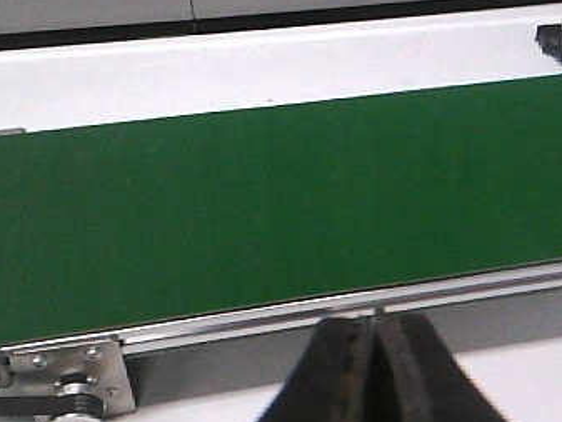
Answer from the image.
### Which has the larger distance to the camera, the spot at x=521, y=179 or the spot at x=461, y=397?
the spot at x=521, y=179

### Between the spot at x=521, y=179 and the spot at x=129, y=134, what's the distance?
9.0 inches

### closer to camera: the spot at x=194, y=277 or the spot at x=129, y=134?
the spot at x=194, y=277

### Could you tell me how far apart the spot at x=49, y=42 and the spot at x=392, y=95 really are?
12.2 inches

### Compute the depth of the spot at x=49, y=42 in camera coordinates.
26.5 inches

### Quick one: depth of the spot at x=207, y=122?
19.5 inches

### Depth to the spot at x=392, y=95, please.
19.8 inches

